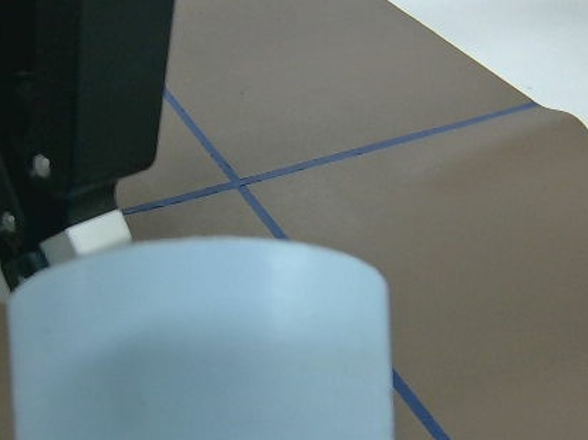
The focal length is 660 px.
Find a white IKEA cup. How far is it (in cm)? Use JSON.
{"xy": [203, 381], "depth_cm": 10.9}
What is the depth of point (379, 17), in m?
0.907
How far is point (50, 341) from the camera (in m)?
0.118
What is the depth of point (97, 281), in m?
0.113
